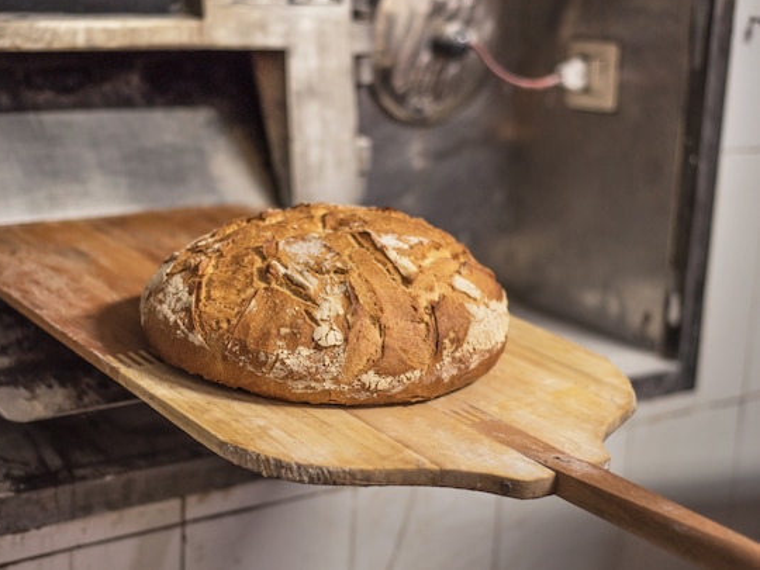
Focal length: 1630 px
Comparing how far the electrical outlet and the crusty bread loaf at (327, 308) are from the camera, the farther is the electrical outlet.
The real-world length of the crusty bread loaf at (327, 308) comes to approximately 1 foot.
